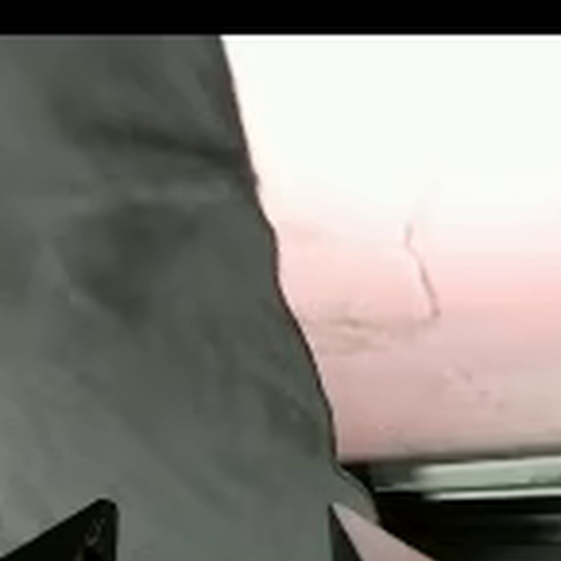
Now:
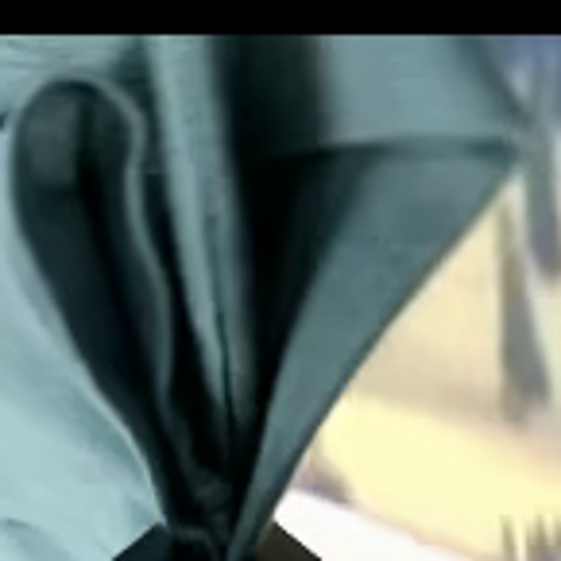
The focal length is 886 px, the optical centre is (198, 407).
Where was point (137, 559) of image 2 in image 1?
on the gripper
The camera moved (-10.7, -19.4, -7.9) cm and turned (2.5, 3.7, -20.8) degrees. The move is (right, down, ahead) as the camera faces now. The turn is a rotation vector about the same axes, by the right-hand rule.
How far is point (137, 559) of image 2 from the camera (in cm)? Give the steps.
Match in image 1: it moves with the camera, so can't triangulate
Estimated depth ≈ 16.1 cm
